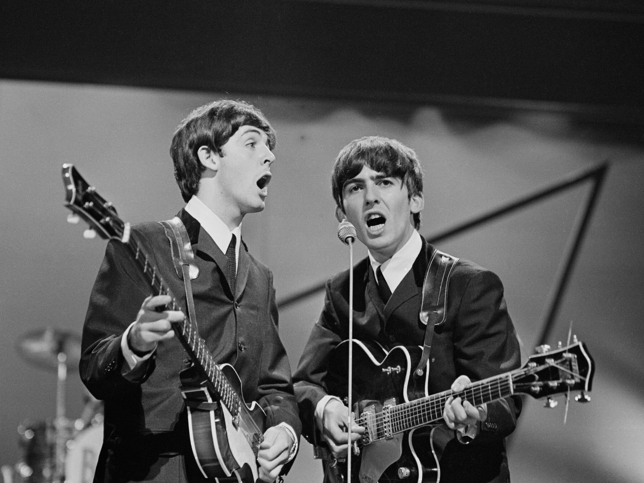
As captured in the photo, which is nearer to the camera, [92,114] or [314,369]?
[314,369]

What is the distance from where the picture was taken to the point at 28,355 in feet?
33.6

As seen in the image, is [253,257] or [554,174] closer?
[253,257]

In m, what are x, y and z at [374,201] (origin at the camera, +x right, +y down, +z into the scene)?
(0.22, -0.17, 6.60)

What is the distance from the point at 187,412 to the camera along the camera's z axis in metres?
4.82

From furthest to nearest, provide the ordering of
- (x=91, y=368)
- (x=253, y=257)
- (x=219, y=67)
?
1. (x=219, y=67)
2. (x=253, y=257)
3. (x=91, y=368)

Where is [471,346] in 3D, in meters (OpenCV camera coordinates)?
(0.59, 0.41, 6.04)

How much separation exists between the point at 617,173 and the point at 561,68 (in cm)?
88

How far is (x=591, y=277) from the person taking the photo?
10.4 metres

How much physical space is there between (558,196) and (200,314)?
5510 millimetres

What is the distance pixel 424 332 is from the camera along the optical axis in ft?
20.1

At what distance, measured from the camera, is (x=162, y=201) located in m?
10.2

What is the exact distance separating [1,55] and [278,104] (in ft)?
6.01

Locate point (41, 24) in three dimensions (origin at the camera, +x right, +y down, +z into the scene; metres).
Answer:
(-1.80, -1.39, 9.84)

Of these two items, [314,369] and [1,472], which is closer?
[314,369]

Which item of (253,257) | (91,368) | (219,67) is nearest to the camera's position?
(91,368)

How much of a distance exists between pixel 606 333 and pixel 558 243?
68 centimetres

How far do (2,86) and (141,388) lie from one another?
18.1 ft

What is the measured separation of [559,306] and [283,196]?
79.0 inches

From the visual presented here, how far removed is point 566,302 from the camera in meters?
10.4

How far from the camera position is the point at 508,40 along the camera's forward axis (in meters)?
10.3

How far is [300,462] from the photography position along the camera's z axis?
9422 millimetres

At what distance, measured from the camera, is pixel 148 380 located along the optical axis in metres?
5.20
